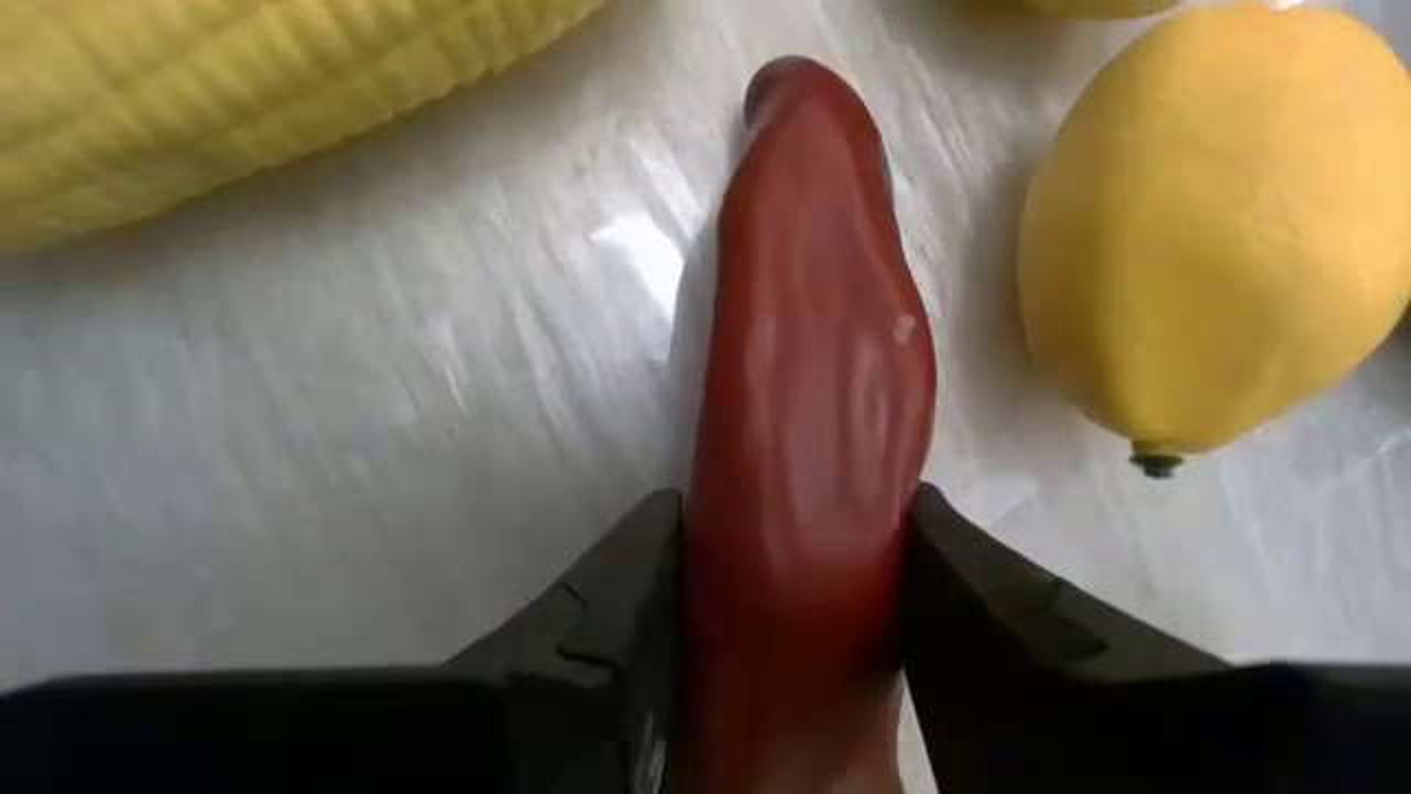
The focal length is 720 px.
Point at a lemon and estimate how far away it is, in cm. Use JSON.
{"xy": [1224, 221], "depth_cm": 9.5}
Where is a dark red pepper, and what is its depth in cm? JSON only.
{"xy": [799, 420], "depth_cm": 9.1}
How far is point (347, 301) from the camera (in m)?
0.119
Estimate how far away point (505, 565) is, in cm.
12.1
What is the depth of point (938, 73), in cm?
13.9
